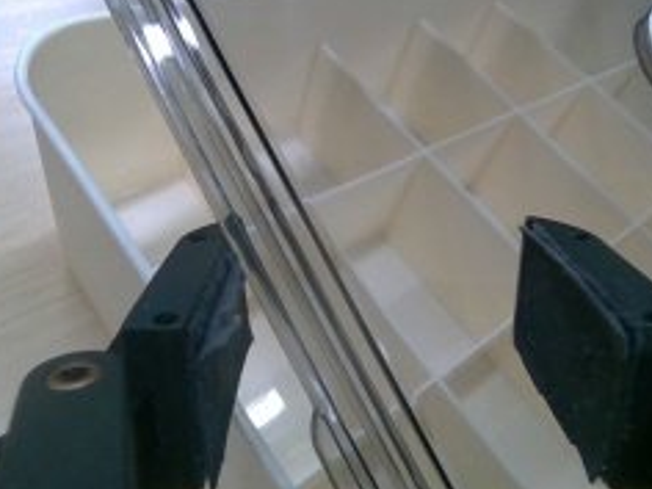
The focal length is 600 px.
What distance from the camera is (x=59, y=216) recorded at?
17.7 cm

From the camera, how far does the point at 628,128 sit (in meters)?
0.266

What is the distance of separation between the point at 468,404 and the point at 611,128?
147 millimetres

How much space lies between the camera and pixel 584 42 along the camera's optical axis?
1.019 ft

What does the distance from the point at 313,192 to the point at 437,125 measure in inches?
2.75

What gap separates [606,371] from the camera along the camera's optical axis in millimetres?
76

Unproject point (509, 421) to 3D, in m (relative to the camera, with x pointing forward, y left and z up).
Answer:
(0.214, -0.065, -0.062)

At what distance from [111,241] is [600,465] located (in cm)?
9.2

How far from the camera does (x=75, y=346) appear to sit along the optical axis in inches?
7.38

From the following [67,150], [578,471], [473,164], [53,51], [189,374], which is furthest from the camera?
[473,164]

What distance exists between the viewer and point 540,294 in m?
0.094

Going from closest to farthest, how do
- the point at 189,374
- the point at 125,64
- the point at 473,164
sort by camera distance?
the point at 189,374, the point at 125,64, the point at 473,164

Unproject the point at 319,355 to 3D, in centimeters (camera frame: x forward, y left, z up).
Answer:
(8.3, 0.1, -1.5)

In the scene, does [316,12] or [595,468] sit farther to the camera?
[316,12]

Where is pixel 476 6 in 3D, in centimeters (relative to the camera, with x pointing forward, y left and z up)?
(28.5, -7.3, 11.5)

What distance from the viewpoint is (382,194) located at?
21.4 centimetres

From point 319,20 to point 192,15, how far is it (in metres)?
0.151

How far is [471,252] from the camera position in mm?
212

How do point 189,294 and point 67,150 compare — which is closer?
point 189,294

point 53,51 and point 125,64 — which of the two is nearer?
point 53,51

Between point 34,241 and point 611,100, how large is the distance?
24.6cm

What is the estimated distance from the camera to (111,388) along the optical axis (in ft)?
0.215

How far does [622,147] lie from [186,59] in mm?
244
